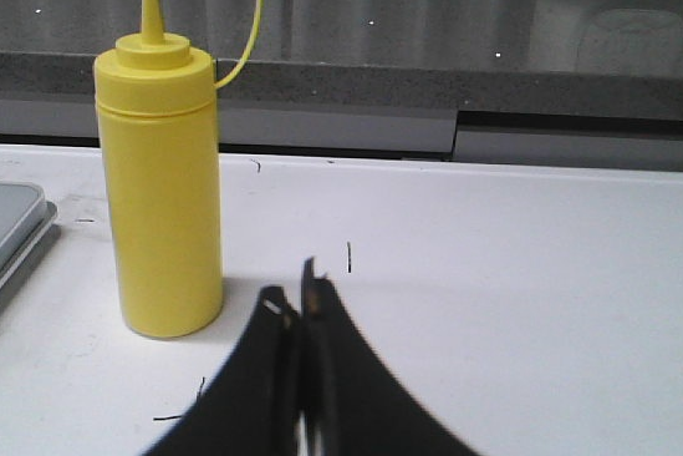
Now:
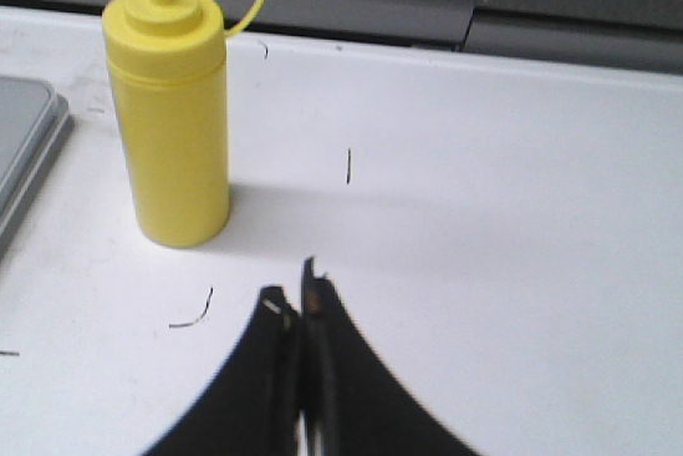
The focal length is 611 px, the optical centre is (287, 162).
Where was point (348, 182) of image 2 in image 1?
[350, 271]
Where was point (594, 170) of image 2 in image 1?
[609, 249]
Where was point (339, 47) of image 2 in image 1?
[330, 161]
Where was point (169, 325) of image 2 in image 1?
[154, 418]
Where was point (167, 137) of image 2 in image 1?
[155, 186]
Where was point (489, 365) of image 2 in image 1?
[536, 443]
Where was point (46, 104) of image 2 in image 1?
[34, 202]
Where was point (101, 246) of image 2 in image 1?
[80, 340]
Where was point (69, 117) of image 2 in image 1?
[56, 225]
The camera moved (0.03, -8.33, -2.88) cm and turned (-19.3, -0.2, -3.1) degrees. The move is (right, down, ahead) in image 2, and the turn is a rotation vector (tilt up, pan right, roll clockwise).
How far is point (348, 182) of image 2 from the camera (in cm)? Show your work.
Match in image 1: (350, 271)
Lens distortion: small
Corrected for the turn = (350, 271) rotated by (19.3, 0.2, 3.1) degrees = (352, 67)
Disparity in y = 67 - 182 = -115 px
Pixels from centre = 67 - 162 = -95 px
Depth = (focal length × move down - pixels from centre × move ahead) / disparity = (611 × (-8.33) - (-95) × (-2.88)) / (-115) = (-5089.63 - 273.6) / (-115) = -5363.23 / (-115) = 46.6 cm
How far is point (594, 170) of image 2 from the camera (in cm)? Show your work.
Match in image 1: (609, 249)
Lens distortion: small
Corrected for the turn = (609, 249) rotated by (19.3, 0.2, 3.1) degrees = (614, 59)
Disparity in y = 59 - 170 = -111 px
Pixels from centre = 59 - 162 = -103 px
Depth = (focal length × move down - pixels from centre × move ahead) / disparity = (611 × (-8.33) - (-103) × (-2.88)) / (-111) = (-5089.63 - 296.64) / (-111) = -5386.27 / (-111) = 48.5 cm
